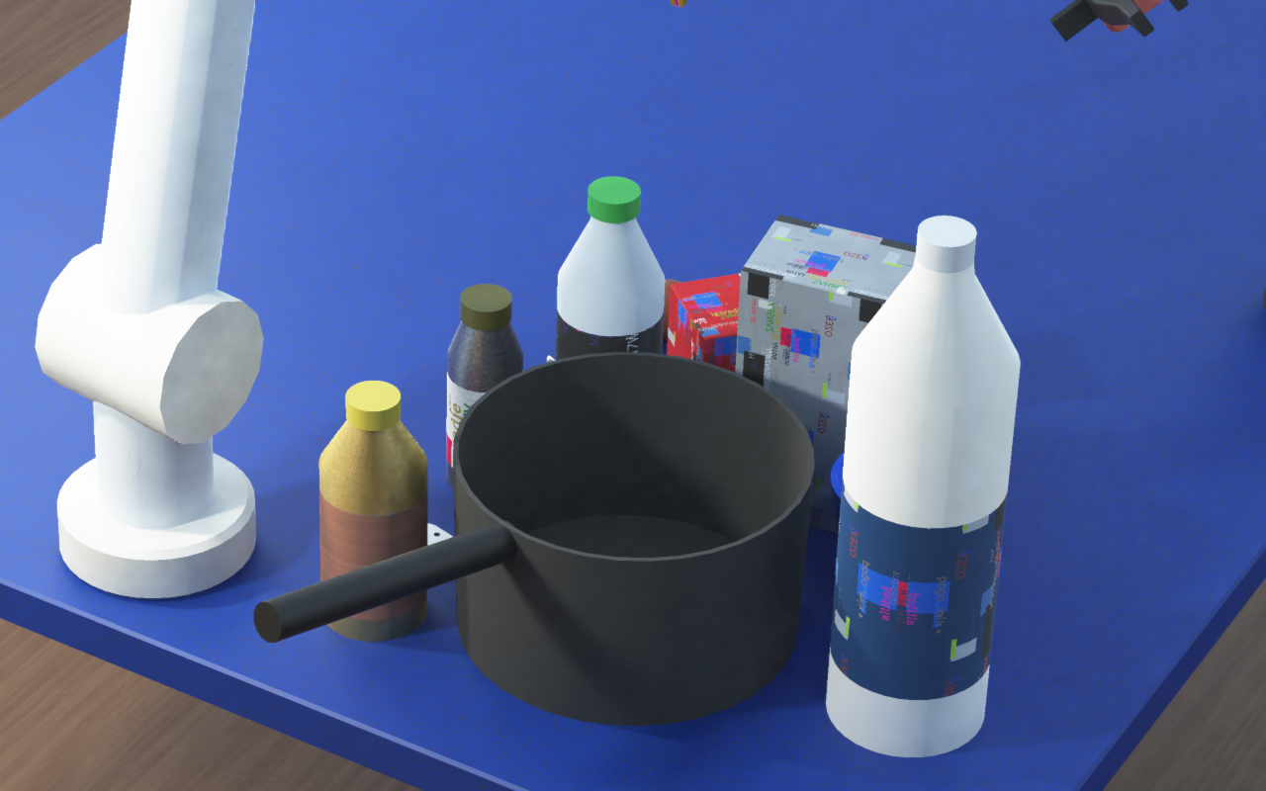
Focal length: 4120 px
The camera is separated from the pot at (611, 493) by 2.40 m.
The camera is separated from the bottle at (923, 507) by 2.15 m.
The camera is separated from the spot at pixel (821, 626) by 2.34 m.
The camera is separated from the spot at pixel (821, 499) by 2.40 m.
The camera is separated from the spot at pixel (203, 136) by 2.22 m.
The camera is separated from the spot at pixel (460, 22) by 2.90 m.
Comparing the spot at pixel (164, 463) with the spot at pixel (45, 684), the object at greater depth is the spot at pixel (45, 684).
